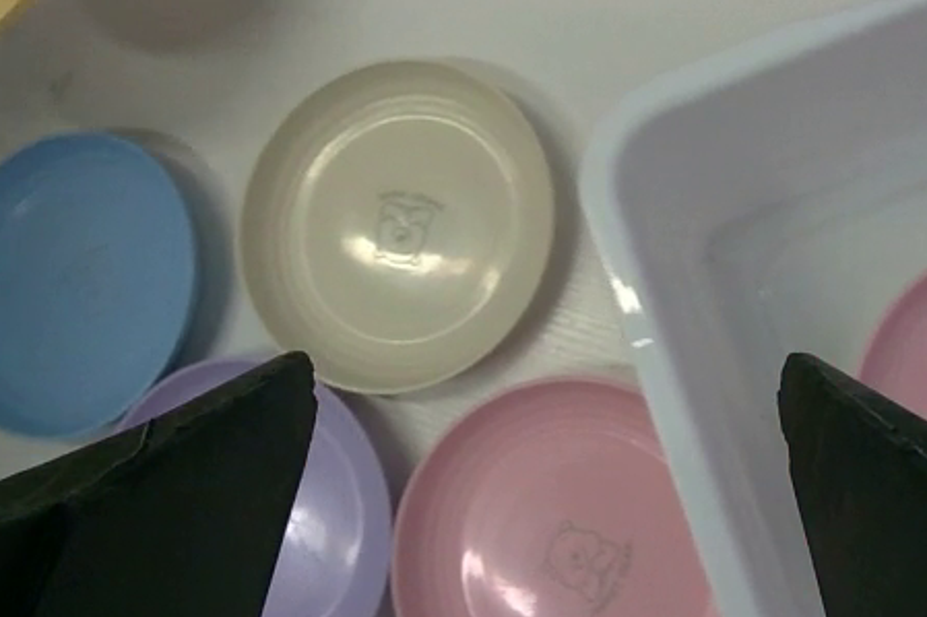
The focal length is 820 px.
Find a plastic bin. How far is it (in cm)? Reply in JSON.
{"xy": [783, 180], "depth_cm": 42.5}
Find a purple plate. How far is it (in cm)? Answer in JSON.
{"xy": [329, 582], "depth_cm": 46.7}
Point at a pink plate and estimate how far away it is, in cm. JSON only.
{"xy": [552, 597], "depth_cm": 43.8}
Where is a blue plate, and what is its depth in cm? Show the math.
Pixel: (67, 281)
Edge pixels: (66, 135), (66, 436)
Apparent span = 436 - 135 = 301 px
Actual span ≈ 19.9 cm
Distance from the camera = focal length × actual span / apparent span = 820 × 19.9 / 301 = 54.2 cm
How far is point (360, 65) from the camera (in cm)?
51.5
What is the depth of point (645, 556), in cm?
43.0
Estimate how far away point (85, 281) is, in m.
0.533
